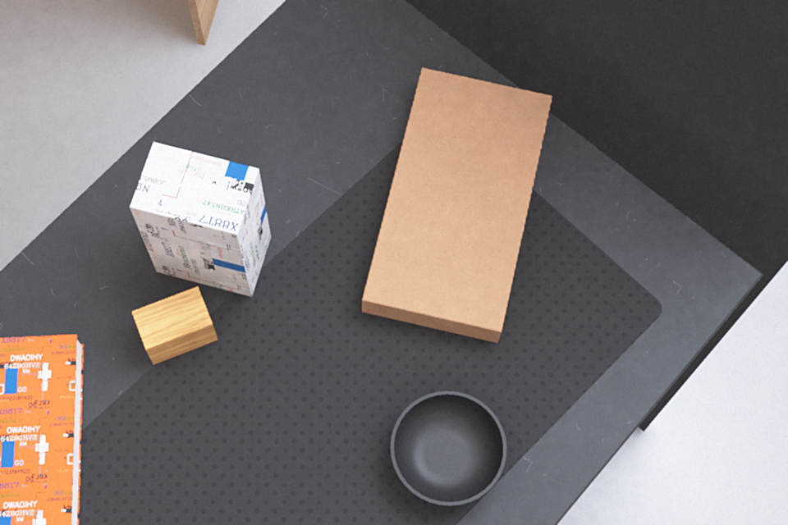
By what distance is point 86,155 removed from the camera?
2335mm

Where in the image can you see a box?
(457, 206)

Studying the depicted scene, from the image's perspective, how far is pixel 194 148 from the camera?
1319 millimetres

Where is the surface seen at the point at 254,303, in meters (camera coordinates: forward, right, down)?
(1.263, -0.132, 0.038)

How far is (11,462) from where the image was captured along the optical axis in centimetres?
117.4

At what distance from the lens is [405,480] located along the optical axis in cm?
118.0

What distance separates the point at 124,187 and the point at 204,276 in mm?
135

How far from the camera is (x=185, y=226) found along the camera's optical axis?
3.712 feet

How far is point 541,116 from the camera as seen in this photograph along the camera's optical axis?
1.299 m

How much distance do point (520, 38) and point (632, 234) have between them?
30.6 cm

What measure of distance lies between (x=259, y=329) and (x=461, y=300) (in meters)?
0.192

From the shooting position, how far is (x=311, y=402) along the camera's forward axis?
1.230 meters

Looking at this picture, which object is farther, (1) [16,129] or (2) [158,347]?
(1) [16,129]

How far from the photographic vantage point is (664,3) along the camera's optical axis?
1.244 metres

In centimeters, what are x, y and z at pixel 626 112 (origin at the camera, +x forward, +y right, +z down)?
(144.5, 25.2, -16.2)

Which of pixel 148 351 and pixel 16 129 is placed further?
pixel 16 129

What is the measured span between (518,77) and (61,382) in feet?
2.155

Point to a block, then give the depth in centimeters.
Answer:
[175, 326], 120.3 centimeters

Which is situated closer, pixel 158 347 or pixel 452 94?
pixel 158 347
